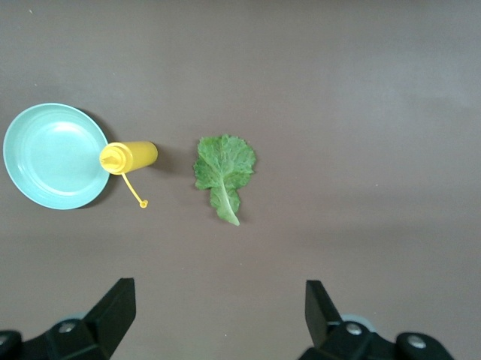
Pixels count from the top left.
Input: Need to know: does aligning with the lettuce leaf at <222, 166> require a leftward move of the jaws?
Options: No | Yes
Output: Yes
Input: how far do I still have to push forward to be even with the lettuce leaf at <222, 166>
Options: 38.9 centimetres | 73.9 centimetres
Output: 38.9 centimetres
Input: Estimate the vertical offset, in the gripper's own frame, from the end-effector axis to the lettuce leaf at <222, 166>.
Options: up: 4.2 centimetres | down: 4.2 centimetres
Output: up: 4.2 centimetres
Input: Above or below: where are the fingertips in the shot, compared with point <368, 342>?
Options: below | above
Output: above
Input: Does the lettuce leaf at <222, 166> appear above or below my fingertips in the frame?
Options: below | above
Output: above
